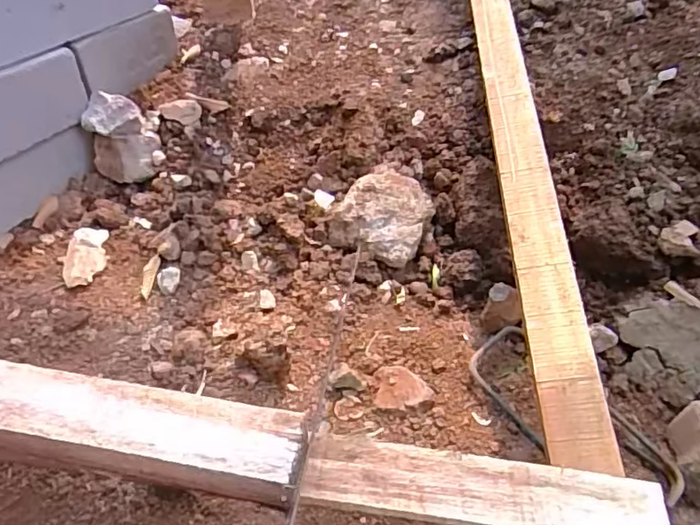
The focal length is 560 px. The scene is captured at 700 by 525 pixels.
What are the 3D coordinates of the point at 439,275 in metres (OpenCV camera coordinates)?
(0.114, 0.016, 0.708)

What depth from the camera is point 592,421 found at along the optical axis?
1.560 ft

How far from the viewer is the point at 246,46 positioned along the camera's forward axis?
915mm

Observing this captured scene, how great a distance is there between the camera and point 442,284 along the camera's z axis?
2.307ft

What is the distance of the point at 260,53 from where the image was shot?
91.7cm

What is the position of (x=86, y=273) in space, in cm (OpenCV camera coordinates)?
(-31.5, 1.3, 66.5)

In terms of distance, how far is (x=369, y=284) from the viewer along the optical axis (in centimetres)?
68.0

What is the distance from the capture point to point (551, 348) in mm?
521

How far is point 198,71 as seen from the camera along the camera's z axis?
891mm

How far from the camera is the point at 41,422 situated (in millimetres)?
399

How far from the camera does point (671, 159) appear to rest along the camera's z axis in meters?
0.76

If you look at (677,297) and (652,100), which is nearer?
(677,297)

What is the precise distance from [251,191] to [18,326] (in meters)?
0.33

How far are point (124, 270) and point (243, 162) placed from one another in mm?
233

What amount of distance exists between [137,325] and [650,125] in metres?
0.73

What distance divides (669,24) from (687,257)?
0.43 meters

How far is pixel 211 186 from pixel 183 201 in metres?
0.06

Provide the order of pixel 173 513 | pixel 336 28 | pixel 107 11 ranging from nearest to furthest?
pixel 173 513, pixel 107 11, pixel 336 28

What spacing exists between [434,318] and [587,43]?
541mm

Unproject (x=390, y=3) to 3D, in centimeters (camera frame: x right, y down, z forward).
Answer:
(7.4, -47.3, 101.9)

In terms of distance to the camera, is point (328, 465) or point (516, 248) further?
point (516, 248)

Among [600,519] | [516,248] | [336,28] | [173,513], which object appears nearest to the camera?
[600,519]

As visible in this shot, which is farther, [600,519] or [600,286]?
[600,286]
